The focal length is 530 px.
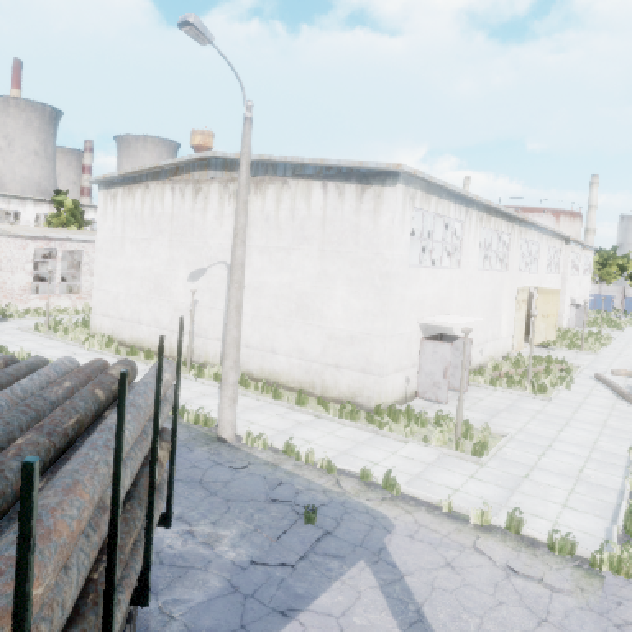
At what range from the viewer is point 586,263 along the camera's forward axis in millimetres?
57235

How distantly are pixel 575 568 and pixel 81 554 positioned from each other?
9.44 meters

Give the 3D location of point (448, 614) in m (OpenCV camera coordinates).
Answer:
(1.90, 4.30, 8.30)

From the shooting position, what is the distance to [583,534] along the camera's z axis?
36.8 feet

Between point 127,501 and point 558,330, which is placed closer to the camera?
point 127,501

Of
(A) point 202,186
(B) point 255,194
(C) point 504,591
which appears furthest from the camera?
(A) point 202,186

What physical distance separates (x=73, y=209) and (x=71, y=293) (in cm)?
1663

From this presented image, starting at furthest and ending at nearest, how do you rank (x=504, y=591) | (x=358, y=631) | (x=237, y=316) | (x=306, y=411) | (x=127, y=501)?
(x=306, y=411) > (x=237, y=316) > (x=504, y=591) > (x=358, y=631) > (x=127, y=501)

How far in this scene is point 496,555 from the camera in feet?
32.9

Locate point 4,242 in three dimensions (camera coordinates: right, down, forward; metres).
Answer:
(-21.02, -5.02, 33.49)

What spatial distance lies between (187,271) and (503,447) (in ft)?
45.5

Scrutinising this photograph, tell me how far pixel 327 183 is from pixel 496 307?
47.0 ft

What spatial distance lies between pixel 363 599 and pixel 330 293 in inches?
448

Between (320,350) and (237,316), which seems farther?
(320,350)

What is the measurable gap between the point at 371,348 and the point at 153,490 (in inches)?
524

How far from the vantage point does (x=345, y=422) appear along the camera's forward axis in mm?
16472

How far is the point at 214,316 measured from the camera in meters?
21.7

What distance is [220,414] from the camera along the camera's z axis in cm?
1400

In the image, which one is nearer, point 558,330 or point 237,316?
point 237,316

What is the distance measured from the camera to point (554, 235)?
4001cm

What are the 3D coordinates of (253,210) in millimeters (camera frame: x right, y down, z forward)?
(-2492, -4192, 20230)

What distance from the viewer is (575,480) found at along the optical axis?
14.0 m

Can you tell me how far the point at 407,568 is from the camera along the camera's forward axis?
9328 mm
